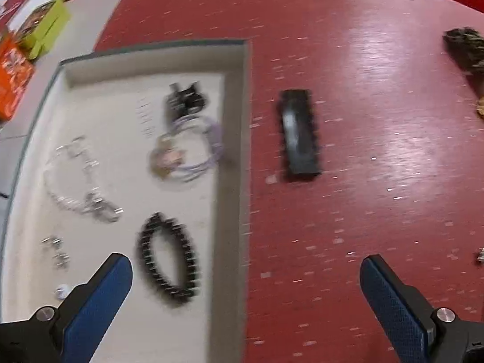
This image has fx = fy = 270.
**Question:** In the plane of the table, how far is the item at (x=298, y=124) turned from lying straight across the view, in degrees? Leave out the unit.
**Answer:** 88

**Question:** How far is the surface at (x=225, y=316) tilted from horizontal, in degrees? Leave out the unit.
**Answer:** 1

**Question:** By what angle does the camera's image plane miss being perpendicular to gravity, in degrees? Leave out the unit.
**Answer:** 21

